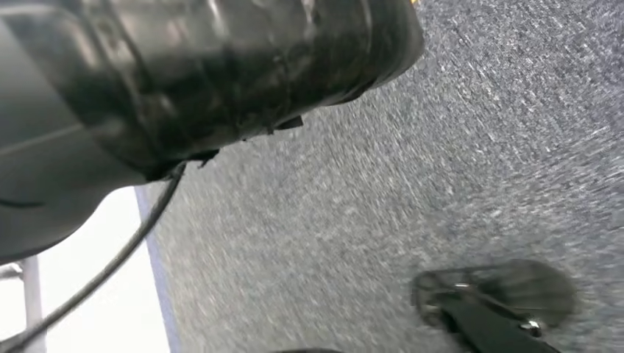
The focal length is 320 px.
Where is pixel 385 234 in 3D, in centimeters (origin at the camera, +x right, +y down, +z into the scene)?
(8.7, 7.3, 38.0)

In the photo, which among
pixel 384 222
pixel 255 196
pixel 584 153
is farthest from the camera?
pixel 255 196

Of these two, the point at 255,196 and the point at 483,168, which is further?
the point at 255,196

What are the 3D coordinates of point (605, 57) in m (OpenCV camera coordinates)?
(0.238, -0.095, 0.256)

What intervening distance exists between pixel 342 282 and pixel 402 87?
259 millimetres

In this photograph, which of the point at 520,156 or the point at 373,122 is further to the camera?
the point at 373,122

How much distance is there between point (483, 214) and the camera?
1.004ft

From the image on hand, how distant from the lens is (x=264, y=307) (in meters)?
0.52

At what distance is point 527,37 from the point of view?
0.968ft

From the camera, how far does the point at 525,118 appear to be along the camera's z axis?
0.29 metres

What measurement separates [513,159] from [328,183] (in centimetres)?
23.0

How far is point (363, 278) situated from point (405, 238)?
79mm

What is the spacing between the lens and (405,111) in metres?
0.38

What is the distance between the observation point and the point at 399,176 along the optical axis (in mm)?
374

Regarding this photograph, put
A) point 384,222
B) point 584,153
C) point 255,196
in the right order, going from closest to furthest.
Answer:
point 584,153
point 384,222
point 255,196

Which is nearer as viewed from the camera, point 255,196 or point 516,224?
point 516,224

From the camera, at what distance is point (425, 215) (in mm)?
347

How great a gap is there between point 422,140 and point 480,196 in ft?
0.28

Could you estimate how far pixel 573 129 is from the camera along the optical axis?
0.868 ft

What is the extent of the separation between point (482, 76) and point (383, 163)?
0.463ft

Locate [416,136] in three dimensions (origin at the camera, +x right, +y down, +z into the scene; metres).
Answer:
(0.119, -0.043, 0.364)

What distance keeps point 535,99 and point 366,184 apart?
0.20m

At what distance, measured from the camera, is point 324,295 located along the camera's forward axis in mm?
435
